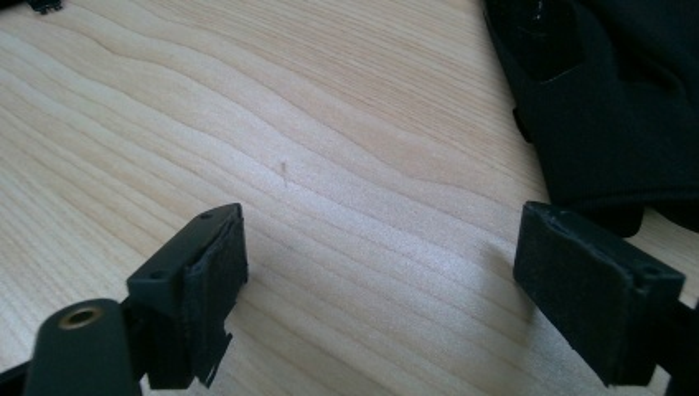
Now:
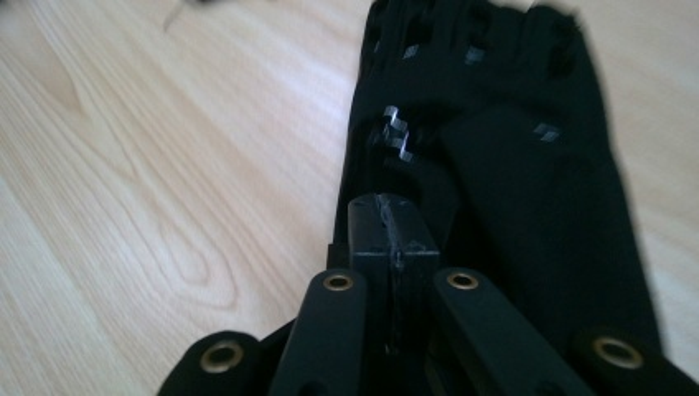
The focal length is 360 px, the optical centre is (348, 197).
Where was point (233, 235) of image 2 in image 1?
out of view
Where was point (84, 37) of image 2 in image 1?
out of view
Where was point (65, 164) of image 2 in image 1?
out of view
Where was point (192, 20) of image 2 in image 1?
out of view
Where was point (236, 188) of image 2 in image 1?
out of view
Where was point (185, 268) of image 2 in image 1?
out of view
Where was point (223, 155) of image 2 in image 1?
out of view
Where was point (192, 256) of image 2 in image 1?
out of view
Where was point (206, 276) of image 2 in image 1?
out of view
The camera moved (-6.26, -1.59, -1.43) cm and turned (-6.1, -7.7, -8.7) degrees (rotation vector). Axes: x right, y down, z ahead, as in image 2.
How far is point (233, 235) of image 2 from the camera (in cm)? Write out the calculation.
Same point in image 1: out of view, so can't triangulate
Depth by eye ≈ 13.0 cm
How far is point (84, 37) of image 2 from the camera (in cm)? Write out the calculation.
Same point in image 1: out of view, so can't triangulate
Depth by eye ≈ 17.6 cm
